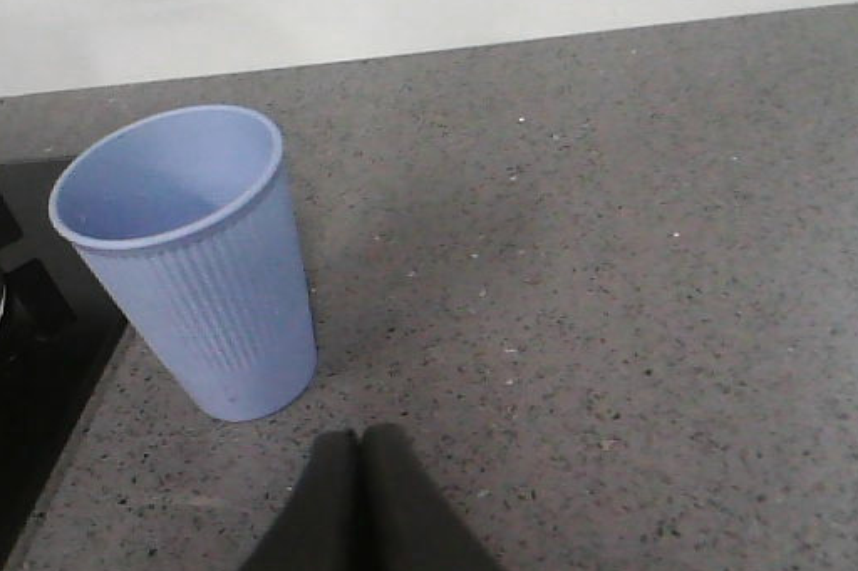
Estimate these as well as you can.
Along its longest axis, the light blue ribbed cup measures 4.6 inches.
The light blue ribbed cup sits 12.9 inches from the camera.
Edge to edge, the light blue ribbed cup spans 2.8 inches.
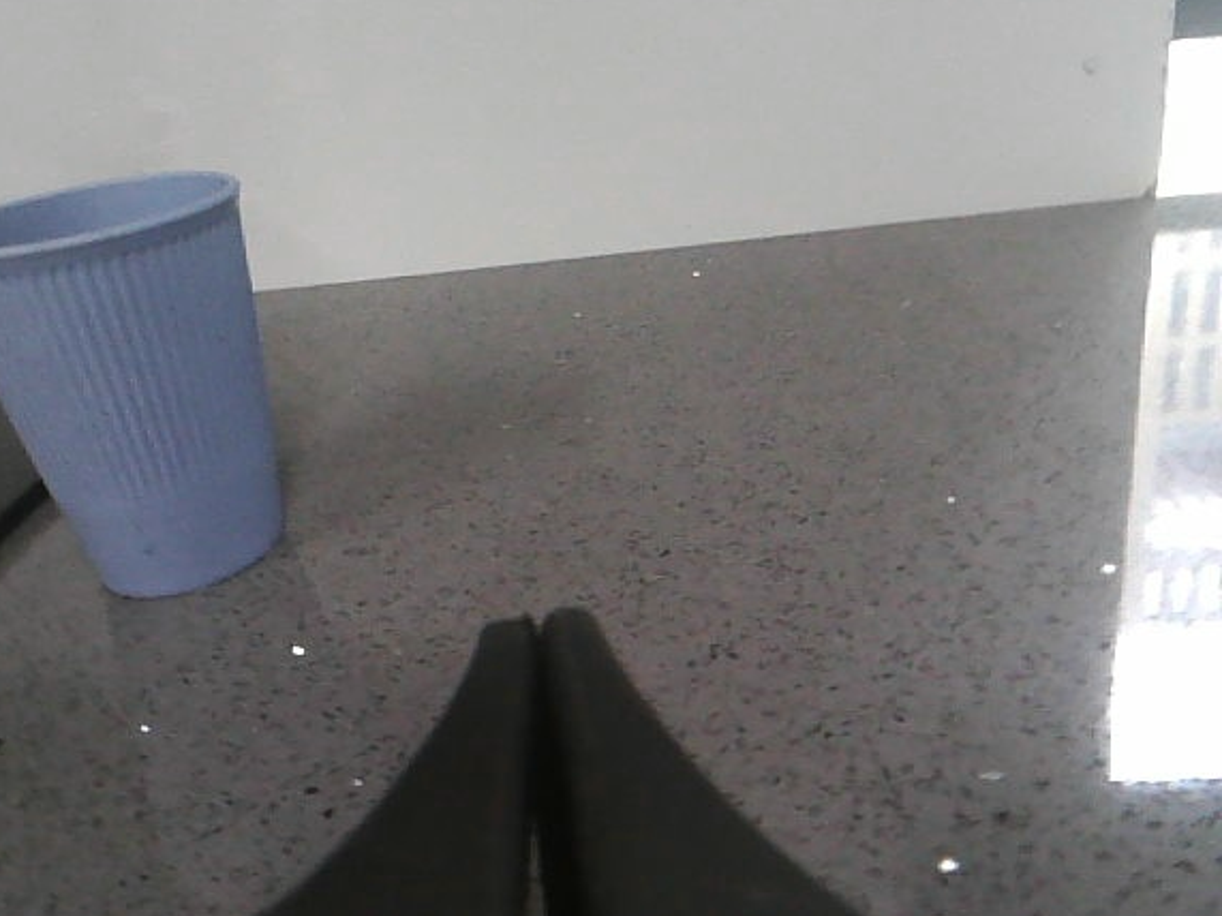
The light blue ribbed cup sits 10.2 inches from the camera.
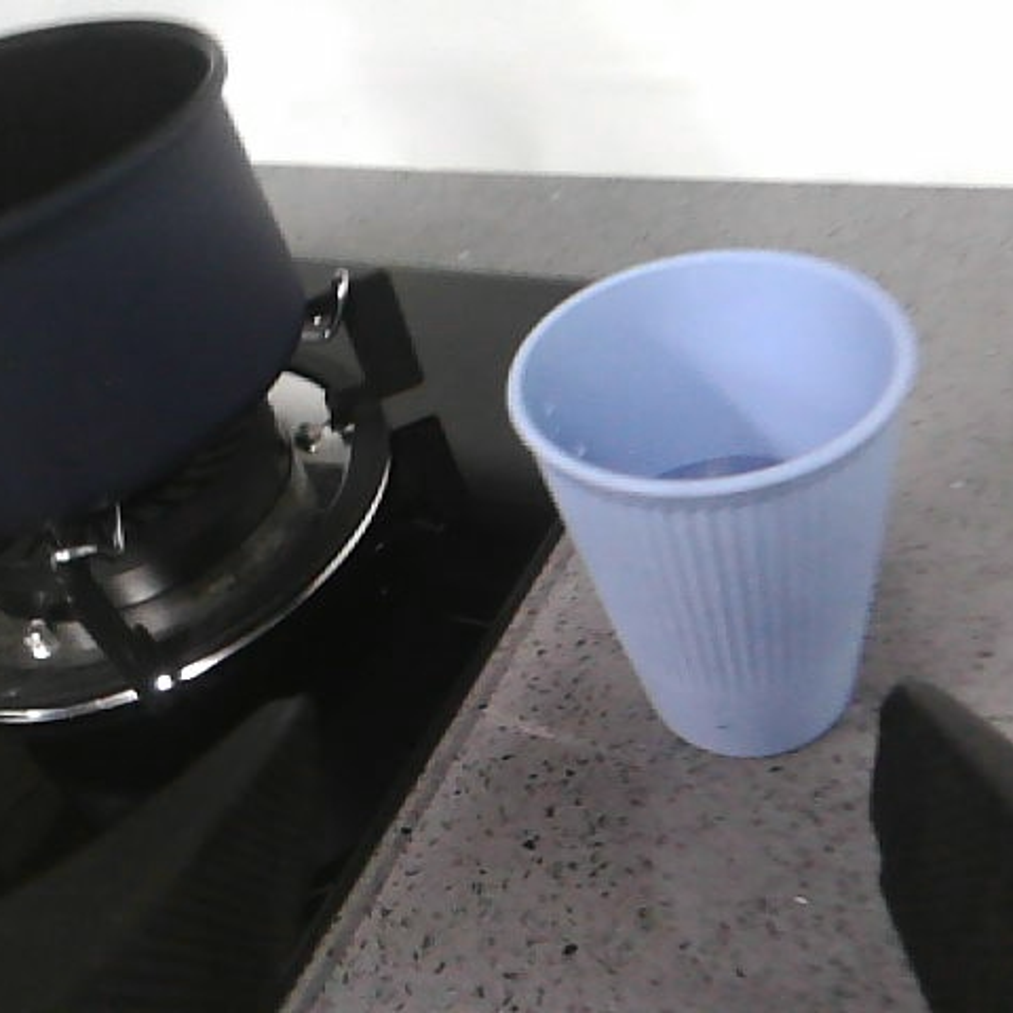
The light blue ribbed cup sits 10.1 inches from the camera.
